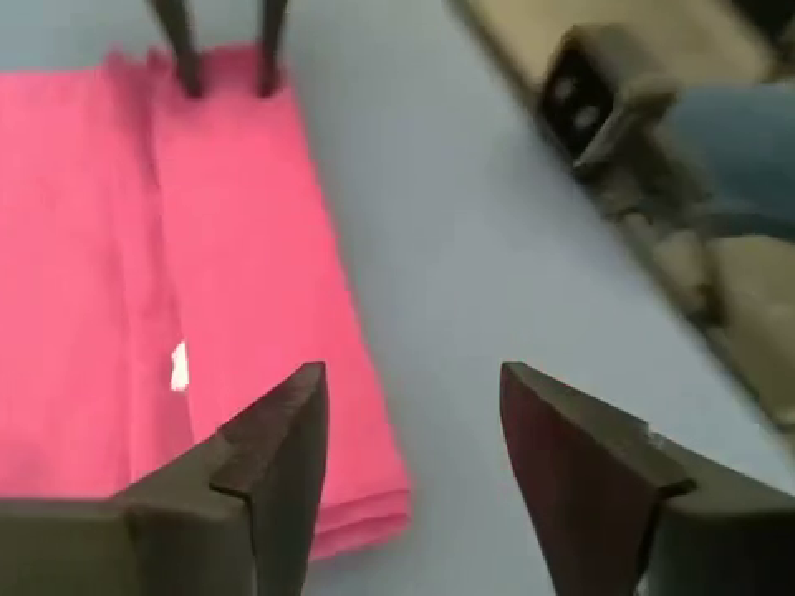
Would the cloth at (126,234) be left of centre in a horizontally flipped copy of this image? no
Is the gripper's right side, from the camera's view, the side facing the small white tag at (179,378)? no
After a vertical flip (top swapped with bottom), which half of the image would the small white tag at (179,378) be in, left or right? left
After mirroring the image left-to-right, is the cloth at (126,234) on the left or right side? right
